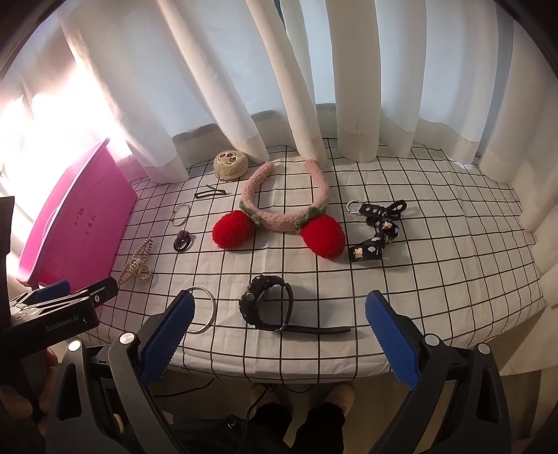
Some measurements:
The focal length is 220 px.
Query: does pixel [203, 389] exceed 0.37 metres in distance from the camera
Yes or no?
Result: yes
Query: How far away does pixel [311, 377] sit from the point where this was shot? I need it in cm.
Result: approx. 22.9 centimetres
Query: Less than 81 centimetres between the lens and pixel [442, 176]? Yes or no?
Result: yes
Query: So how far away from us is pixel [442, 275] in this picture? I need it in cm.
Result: approx. 24.7 centimetres
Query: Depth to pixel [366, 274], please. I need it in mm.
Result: approx. 275 millimetres
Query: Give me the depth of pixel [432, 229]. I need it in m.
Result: approx. 0.286 metres
